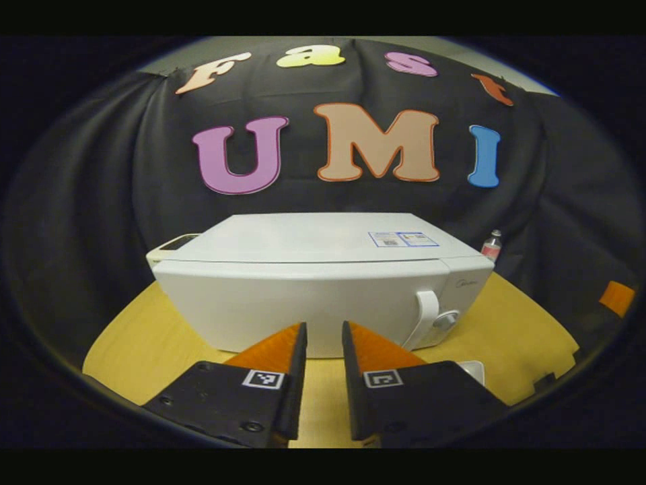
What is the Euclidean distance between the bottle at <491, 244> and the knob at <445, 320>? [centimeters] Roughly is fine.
48 cm
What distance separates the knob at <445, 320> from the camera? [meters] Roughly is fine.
0.23 m
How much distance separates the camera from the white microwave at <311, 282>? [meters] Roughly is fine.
0.19 m
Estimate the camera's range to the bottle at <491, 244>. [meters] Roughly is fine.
0.52 m
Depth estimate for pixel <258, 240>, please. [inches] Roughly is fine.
11 in
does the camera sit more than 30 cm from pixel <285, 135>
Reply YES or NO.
YES
